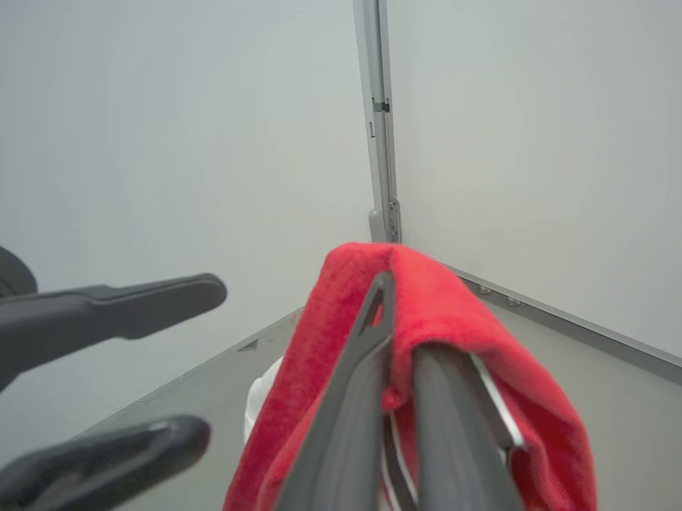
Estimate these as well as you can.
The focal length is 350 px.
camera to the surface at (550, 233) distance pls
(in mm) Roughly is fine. 677
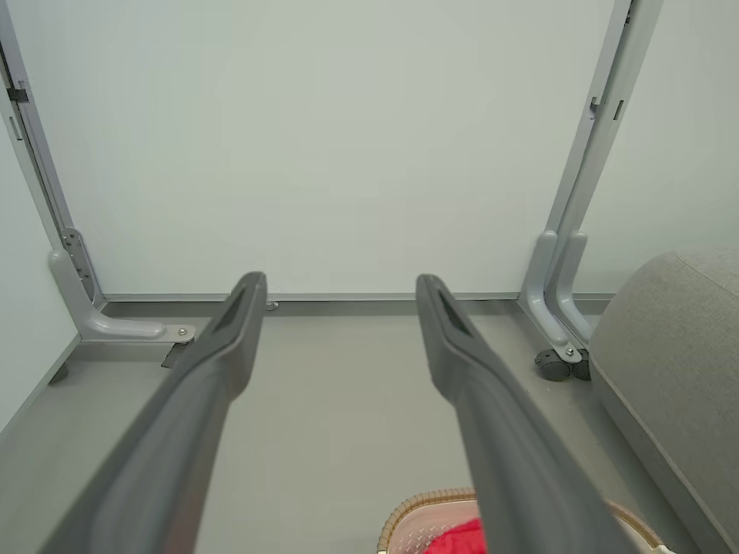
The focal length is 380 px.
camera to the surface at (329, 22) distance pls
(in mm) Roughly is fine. 561
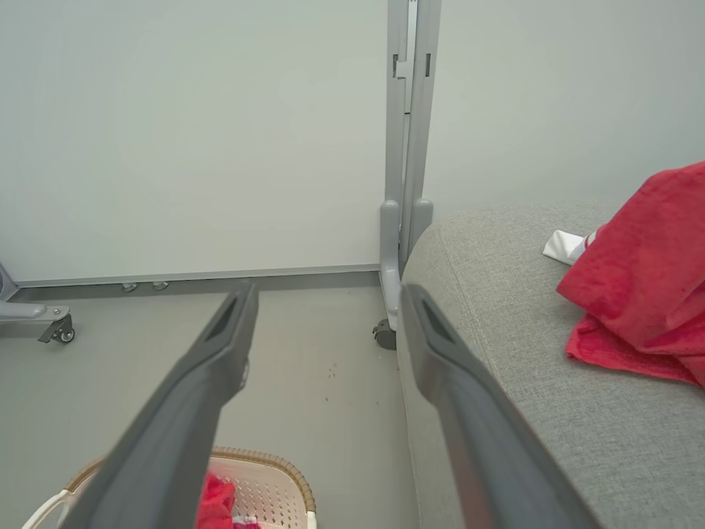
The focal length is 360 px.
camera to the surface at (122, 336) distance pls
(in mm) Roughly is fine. 774
